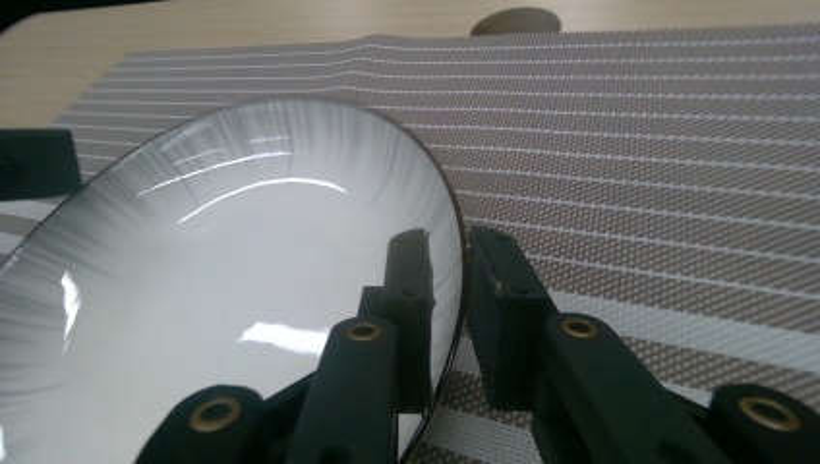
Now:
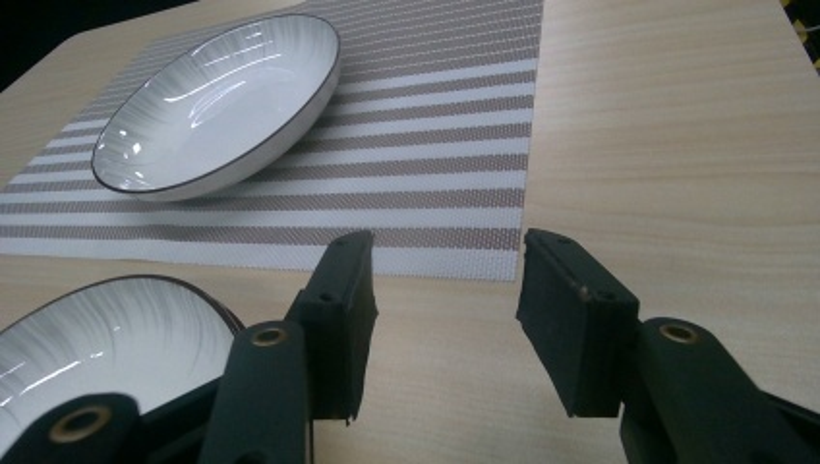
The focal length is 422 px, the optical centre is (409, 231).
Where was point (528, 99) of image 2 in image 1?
out of view
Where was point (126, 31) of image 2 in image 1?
[97, 28]
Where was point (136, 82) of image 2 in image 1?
[89, 132]
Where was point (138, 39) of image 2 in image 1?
[109, 47]
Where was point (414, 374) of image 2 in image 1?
out of view
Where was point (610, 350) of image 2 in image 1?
on the gripper
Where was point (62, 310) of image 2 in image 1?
out of view
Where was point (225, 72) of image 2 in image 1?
[221, 180]
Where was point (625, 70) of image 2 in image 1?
out of view
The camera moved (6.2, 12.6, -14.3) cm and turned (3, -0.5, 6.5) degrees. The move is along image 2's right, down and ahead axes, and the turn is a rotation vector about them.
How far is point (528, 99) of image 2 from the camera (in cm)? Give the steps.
Match in image 1: out of view, so can't triangulate
Depth ≈ 23.4 cm
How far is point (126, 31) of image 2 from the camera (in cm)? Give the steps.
Match in image 1: (97, 28)
Lens distortion: small
With the camera's turn undone = (97, 28) rotated by (-3, 0.5, -6.5) degrees = (90, 91)
Shift in y = 91 - 31 = 60 px
Pixels from centre = 91 - 231 = -140 px
Depth = (focal length · move down - pixels from centre · move ahead) / shift = (422 · 12.6 - (-140) · (-14.3)) / 60 = (5317.2 - 2002) / 60 = 3315.2 / 60 = 55.3 cm
